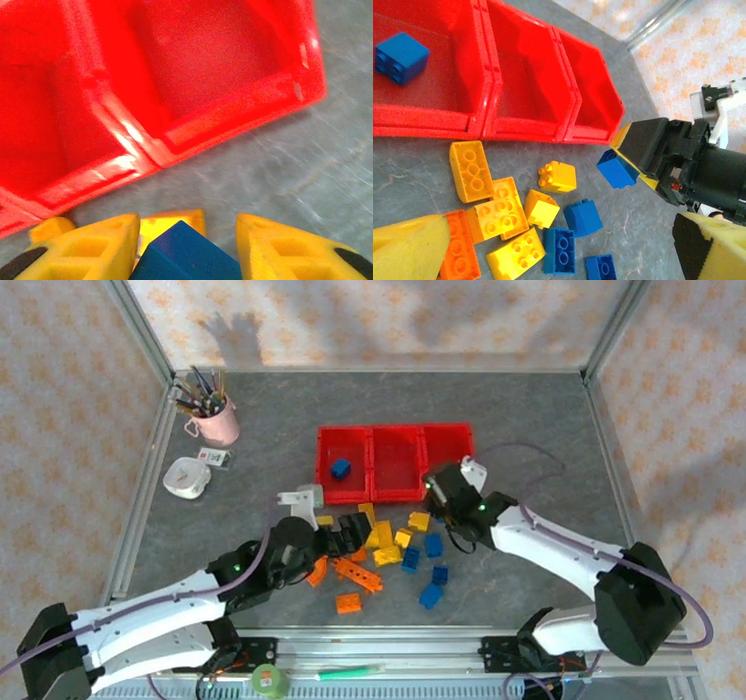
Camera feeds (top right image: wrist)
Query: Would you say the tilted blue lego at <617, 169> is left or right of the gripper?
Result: Right.
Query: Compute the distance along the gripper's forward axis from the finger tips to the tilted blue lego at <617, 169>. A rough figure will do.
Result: 6in in the pointing direction.
